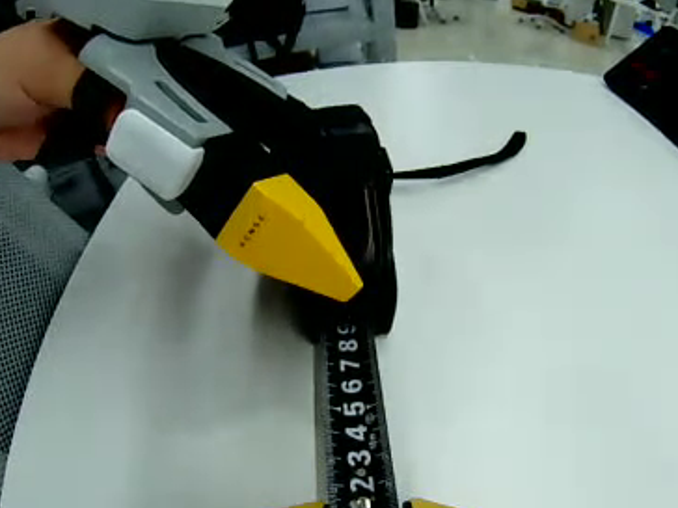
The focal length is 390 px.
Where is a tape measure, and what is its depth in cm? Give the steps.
Location: (352, 427)
Endpoints: (319, 442), (387, 431)
Span in the image = √((387 − 319)² + (442 − 431)²) = 69 px
Real span ≈ 2.3 cm
Distance = focal length × real span / span in the image = 390 × 2.3 / 69 = 13.0 cm
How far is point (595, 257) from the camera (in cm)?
20.4
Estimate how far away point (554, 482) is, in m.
0.134
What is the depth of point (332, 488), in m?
0.113
